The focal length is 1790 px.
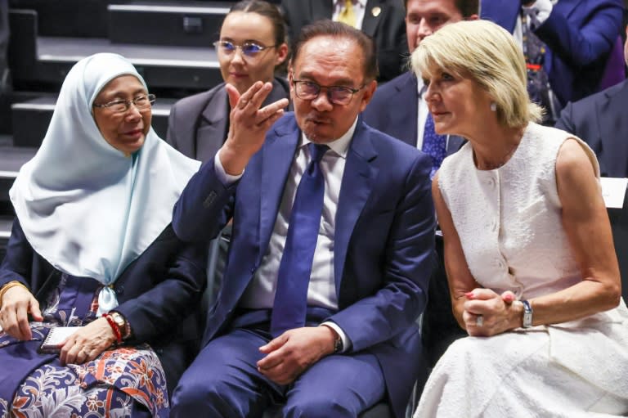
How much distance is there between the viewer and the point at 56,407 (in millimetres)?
4697

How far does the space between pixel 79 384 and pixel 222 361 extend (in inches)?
15.7

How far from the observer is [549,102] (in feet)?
24.2

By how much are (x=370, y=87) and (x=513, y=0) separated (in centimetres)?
205

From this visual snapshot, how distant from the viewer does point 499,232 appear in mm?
4672

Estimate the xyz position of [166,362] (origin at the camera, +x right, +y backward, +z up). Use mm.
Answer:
(-426, -5152, -443)

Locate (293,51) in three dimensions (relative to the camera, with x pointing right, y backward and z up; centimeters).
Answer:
(-6, -521, 46)

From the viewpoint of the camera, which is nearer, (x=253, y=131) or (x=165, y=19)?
(x=253, y=131)

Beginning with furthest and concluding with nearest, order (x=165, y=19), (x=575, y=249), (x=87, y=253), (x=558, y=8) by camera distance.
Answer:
(x=165, y=19) > (x=558, y=8) > (x=87, y=253) > (x=575, y=249)

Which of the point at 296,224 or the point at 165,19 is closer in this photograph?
the point at 296,224

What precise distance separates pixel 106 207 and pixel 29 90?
4.27m

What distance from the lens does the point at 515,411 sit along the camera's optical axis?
13.7 ft

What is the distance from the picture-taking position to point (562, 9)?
7620 millimetres

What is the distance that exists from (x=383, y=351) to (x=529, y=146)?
0.73 meters

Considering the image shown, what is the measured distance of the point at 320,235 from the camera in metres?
5.03

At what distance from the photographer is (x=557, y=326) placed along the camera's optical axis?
4.52 m

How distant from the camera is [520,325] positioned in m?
4.46

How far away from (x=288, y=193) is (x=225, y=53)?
6.58ft

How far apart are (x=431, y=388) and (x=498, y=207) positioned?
58 cm

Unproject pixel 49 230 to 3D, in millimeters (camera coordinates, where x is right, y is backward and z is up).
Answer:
(-804, -5430, -65)

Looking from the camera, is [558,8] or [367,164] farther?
[558,8]

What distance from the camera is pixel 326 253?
4986mm

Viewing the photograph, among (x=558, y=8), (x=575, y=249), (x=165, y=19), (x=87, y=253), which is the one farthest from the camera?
(x=165, y=19)
